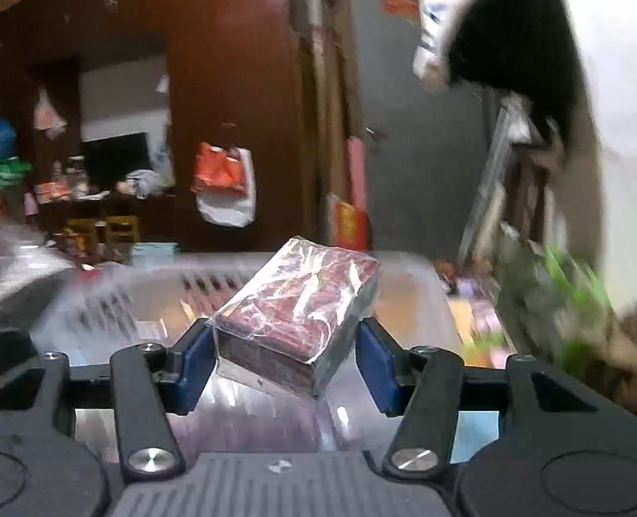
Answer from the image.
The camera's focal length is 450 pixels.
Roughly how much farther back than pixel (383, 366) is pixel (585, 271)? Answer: ~0.95 m
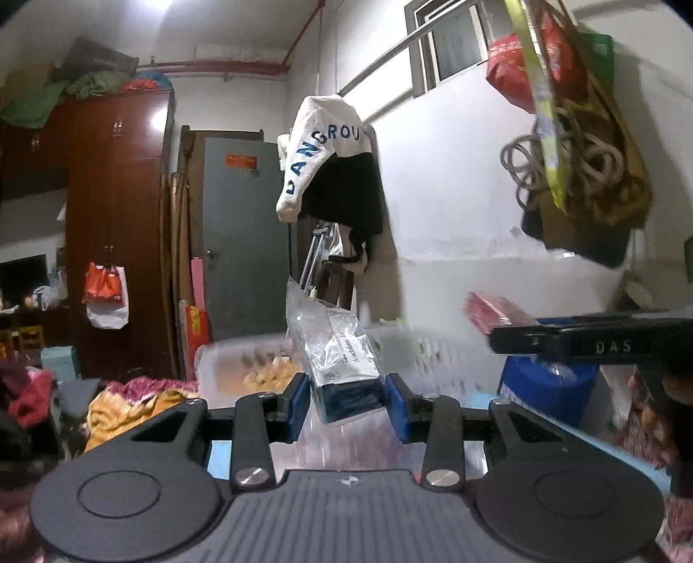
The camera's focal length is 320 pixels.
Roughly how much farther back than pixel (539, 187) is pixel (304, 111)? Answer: ~0.66 m
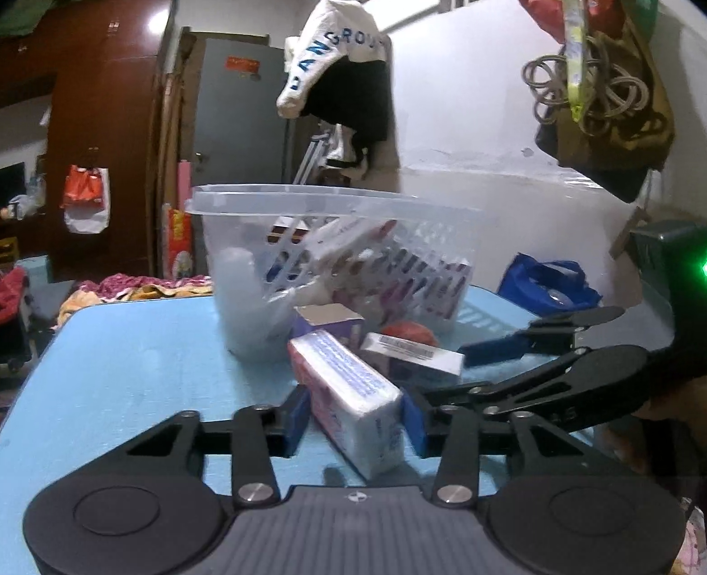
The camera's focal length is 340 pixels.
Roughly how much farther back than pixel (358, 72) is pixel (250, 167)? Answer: ~1.27 m
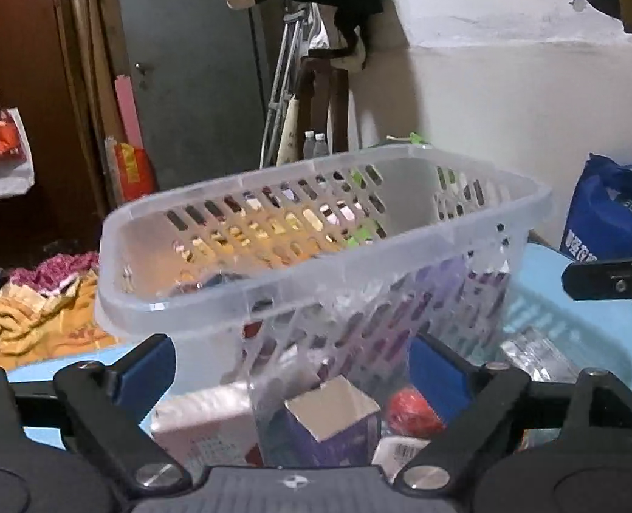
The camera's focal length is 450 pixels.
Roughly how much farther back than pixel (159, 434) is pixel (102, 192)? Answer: ~2.05 m
